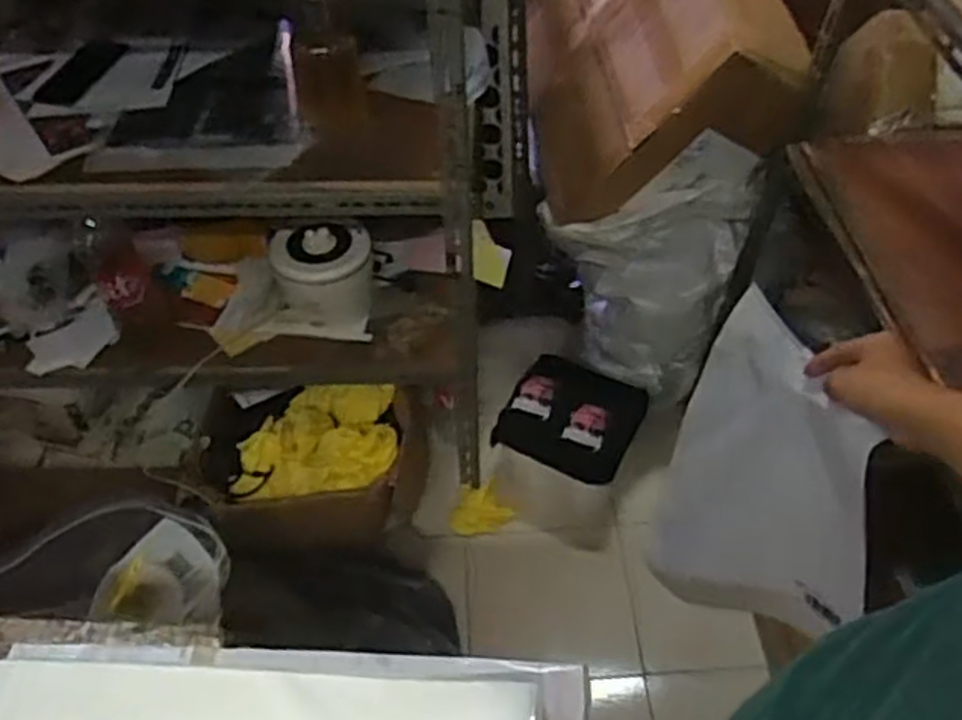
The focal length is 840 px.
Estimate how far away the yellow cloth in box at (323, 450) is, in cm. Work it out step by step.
Opposite edges: (236, 448), (397, 432)
Real size ~ 31.3 cm
Size in the image = sqrt((397 - 236)**2 + (448 - 432)**2) = 162 px
Distance = focal length * real size / size in the image = 840 * 31.3 / 162 = 162.3 cm
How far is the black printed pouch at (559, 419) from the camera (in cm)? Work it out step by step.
Opposite edges: (511, 394), (630, 444)
Real size ~ 24.9 cm
Size in the image = sqrt((630 - 511)**2 + (444 - 394)**2) = 129 px
Distance = focal length * real size / size in the image = 840 * 24.9 / 129 = 162.1 cm
